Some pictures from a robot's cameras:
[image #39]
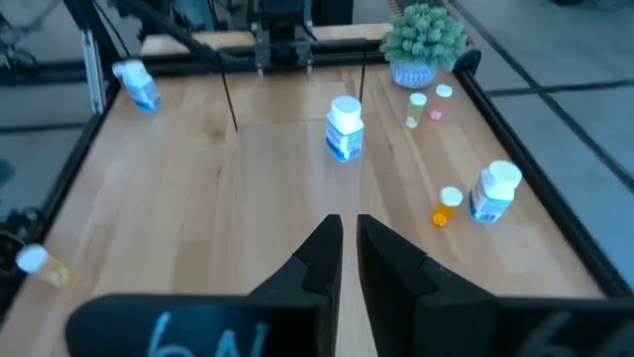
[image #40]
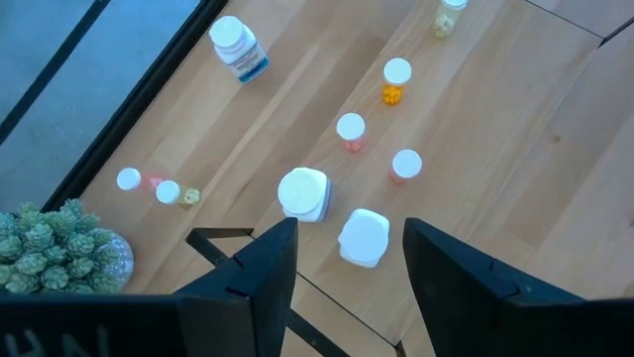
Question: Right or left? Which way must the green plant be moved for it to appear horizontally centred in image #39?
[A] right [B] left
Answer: B

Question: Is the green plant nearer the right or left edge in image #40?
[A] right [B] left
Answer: B

